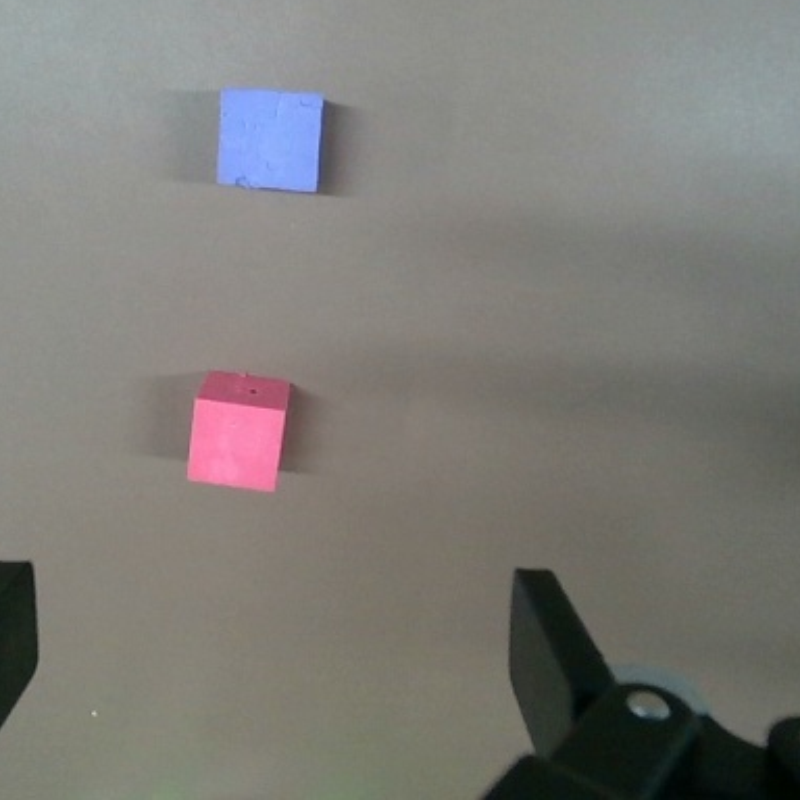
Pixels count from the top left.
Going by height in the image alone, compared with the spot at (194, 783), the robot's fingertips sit higher.
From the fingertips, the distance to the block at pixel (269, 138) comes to 36.9 cm.
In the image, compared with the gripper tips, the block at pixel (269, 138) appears higher.
